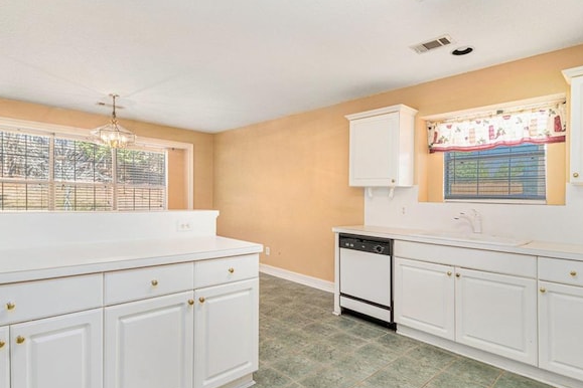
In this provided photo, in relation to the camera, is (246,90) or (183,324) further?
(246,90)

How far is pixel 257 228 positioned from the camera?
5428 mm

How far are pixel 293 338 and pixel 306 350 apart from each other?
237mm

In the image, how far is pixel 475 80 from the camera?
3.07 meters

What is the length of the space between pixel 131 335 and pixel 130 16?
1.99m

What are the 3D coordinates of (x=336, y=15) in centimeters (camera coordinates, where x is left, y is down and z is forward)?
(-30, -118, 216)

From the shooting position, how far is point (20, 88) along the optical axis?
374cm

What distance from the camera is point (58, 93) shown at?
12.8ft

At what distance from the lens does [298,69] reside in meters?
3.13

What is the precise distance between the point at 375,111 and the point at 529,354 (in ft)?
7.91

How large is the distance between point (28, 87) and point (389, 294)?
4458 mm

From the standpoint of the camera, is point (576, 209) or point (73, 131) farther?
point (73, 131)

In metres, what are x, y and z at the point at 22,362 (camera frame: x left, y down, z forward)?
(1.11, 0.70, 1.37)

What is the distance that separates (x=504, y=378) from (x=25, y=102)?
584 centimetres

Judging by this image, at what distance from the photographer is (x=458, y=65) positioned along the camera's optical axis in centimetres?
299

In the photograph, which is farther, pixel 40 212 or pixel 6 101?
pixel 6 101

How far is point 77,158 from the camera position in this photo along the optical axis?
487 centimetres

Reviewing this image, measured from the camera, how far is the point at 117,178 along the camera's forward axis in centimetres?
527

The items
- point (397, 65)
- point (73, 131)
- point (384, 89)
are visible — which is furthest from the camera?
point (73, 131)

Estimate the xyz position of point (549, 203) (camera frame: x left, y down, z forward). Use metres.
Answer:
(-2.20, 0.08, 2.83)

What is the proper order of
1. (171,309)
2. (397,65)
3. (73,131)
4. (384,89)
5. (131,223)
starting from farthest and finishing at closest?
(73,131) → (384,89) → (397,65) → (131,223) → (171,309)

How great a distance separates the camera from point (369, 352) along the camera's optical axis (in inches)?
105

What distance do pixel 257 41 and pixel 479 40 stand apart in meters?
1.70
